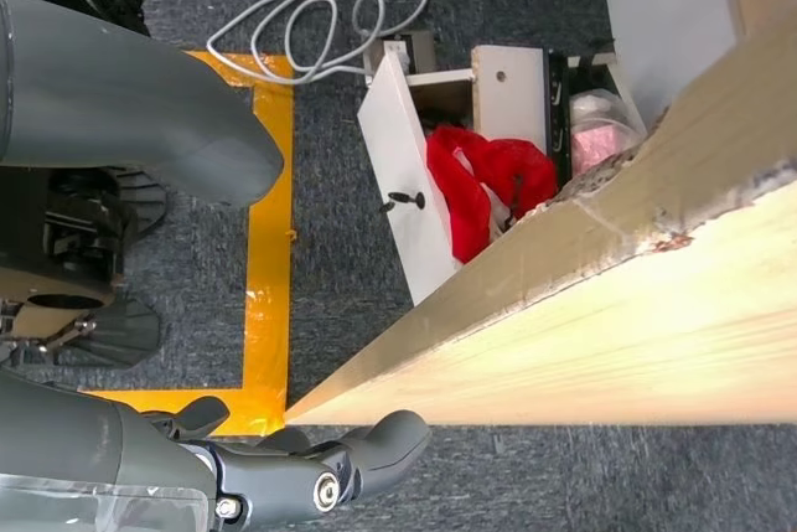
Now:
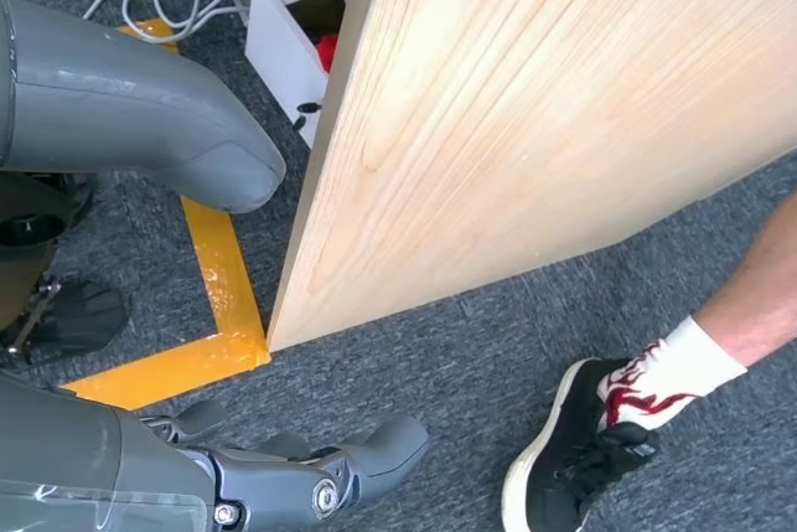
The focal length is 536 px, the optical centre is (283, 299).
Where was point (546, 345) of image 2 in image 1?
[570, 509]
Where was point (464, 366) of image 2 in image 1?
[476, 503]
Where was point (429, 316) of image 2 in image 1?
[457, 439]
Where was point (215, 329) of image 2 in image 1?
[239, 383]
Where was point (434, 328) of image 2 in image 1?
[458, 453]
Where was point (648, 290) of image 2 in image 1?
[704, 488]
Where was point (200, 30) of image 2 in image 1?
[320, 79]
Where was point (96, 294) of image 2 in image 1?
[138, 314]
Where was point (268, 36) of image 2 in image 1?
[382, 109]
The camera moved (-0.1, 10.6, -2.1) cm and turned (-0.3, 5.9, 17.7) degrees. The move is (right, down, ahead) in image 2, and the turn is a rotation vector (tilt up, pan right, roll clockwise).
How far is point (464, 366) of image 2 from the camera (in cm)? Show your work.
Same point in image 1: (476, 503)
Lens distortion: small
Corrected for the turn = (476, 503) rotated by (0.3, -5.9, -17.7) degrees = (466, 435)
Shift in y = 435 - 366 = 69 px
Pixels from centre = 435 - 299 = 136 px
Depth = (focal length * move down - pixels from centre * move ahead) / shift = (536 * 10.6 - 136 * (-2.1)) / 69 = (5681.6 - (-285.6)) / 69 = 5967.2 / 69 = 86.5 cm
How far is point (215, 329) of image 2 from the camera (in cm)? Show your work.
Same point in image 1: (239, 383)
Lens distortion: small
Corrected for the turn = (239, 383) rotated by (0.3, -5.9, -17.7) degrees = (211, 399)
Shift in y = 399 - 329 = 70 px
Pixels from centre = 399 - 299 = 100 px
Depth = (focal length * move down - pixels from centre * move ahead) / shift = (536 * 10.6 - 100 * (-2.1)) / 70 = (5681.6 - (-210)) / 70 = 5891.6 / 70 = 84.2 cm
